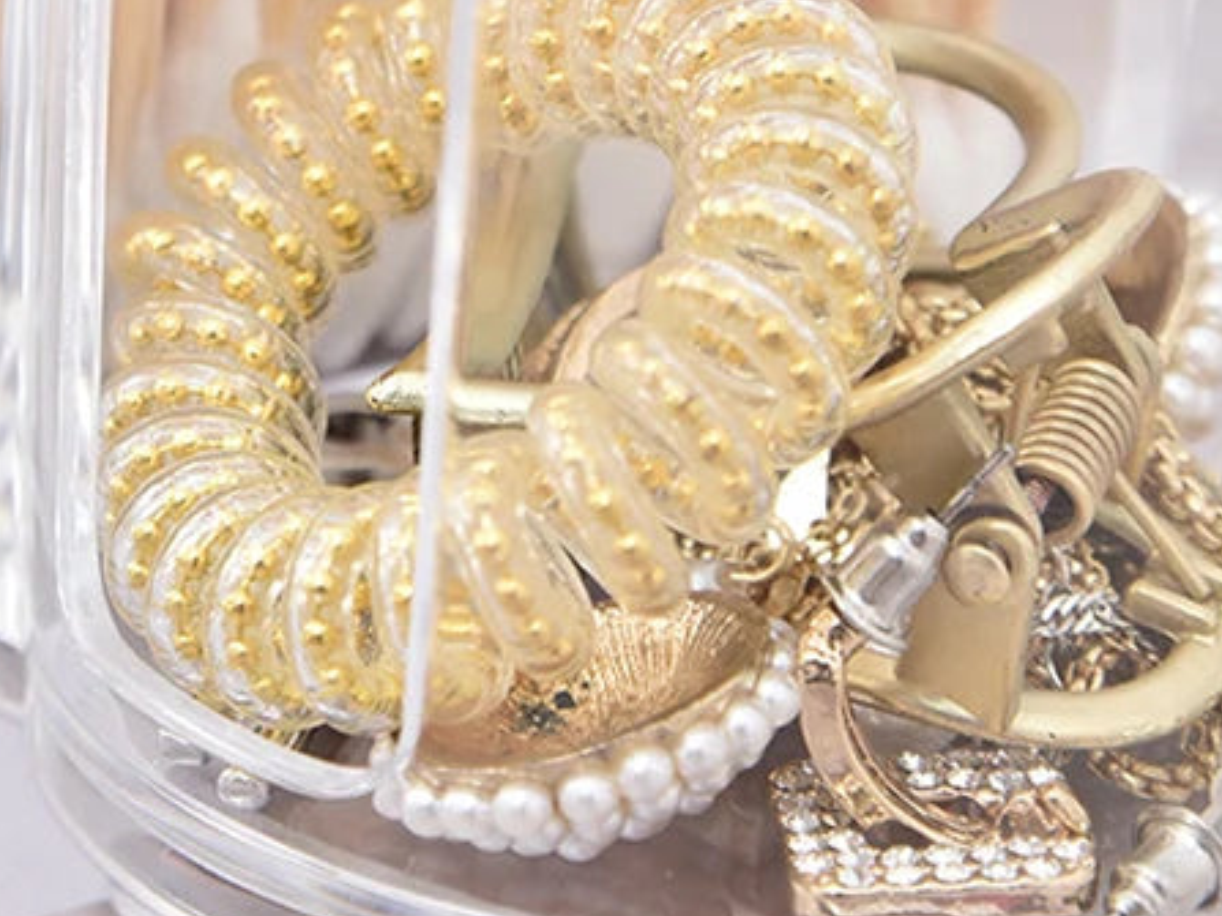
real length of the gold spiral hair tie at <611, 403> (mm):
41
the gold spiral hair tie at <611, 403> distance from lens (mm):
237
